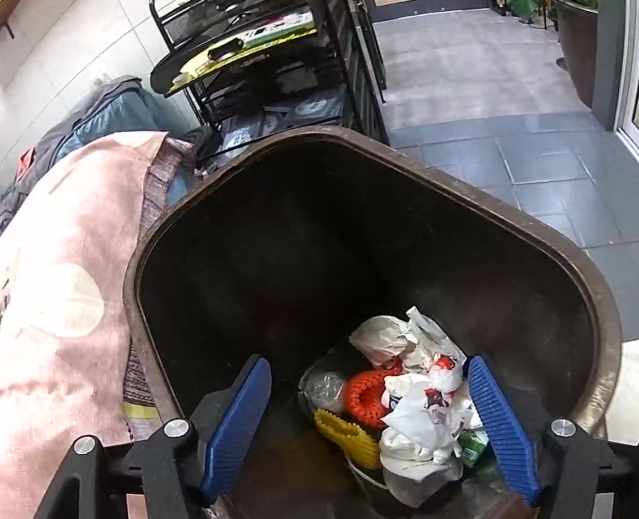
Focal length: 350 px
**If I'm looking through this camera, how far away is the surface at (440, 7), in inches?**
120.8 in.

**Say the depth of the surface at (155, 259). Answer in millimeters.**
256 mm.

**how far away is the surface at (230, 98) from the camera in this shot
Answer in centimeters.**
74.5 cm.

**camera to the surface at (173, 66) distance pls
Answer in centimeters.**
58.1 cm.

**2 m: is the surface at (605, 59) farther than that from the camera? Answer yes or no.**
No.

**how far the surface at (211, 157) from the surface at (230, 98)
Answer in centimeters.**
15.3 cm.

